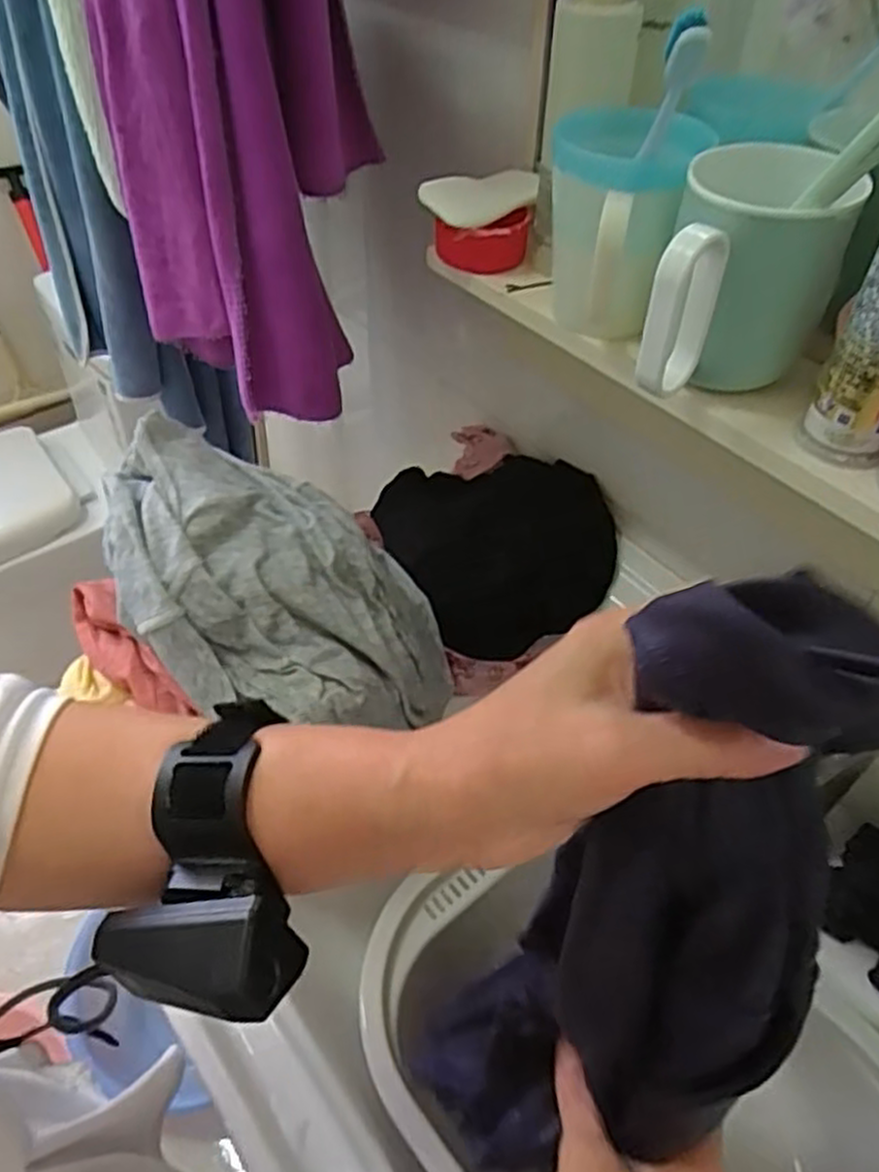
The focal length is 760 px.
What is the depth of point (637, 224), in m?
0.383
